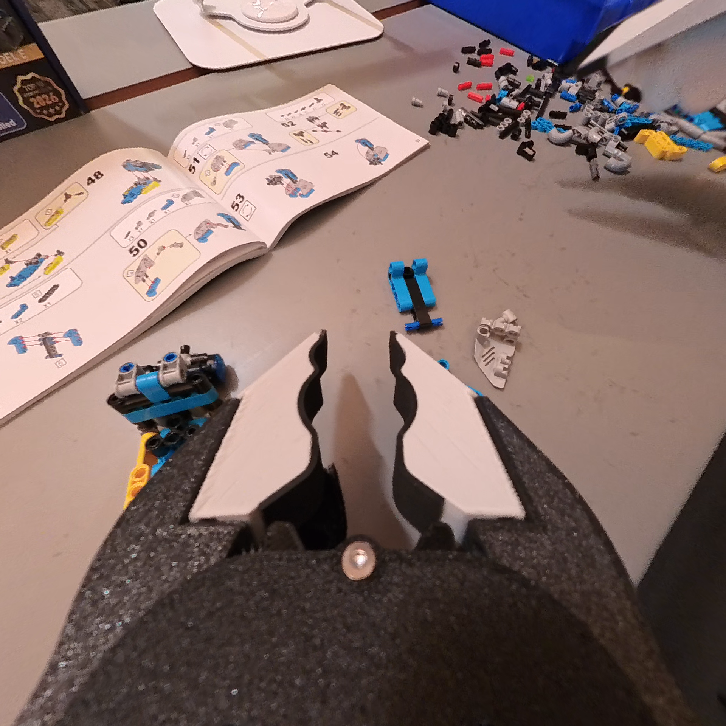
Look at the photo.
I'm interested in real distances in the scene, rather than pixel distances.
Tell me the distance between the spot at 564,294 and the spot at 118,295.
288 mm
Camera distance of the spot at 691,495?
159 mm
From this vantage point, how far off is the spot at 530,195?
254 mm
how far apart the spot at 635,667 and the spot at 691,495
177 mm
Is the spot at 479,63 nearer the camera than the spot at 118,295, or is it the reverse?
the spot at 118,295
